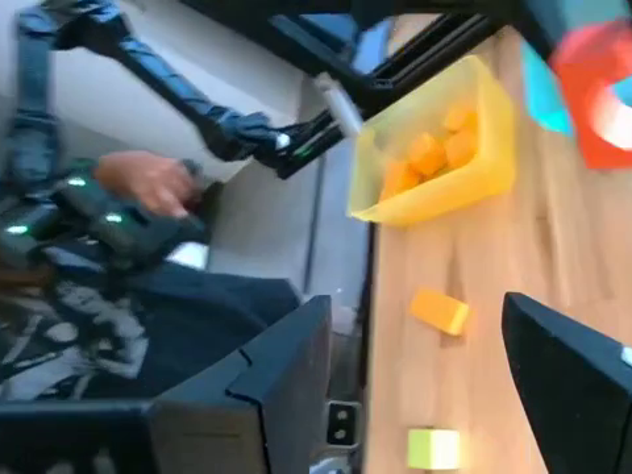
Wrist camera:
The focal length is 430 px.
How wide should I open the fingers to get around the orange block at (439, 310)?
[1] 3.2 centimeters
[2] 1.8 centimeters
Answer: 1
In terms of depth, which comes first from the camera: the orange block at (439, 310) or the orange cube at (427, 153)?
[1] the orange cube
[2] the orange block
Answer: 2
